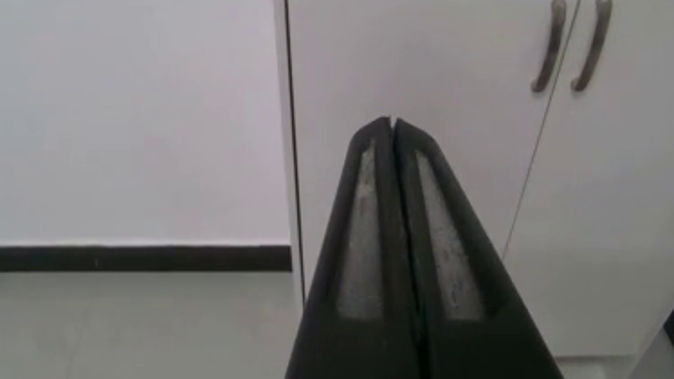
> Out of point [640, 329] and point [563, 103], which is closer in? Answer in a sentence.
That's point [563, 103].
> Checking: how far is point [368, 13] from my camera right now? Tell me briefly.
Roughly 20.2 in from the viewpoint.
> Where along the depth axis is point [305, 242], counting from the camera? Tell me briefly.
28.3 in from the camera.
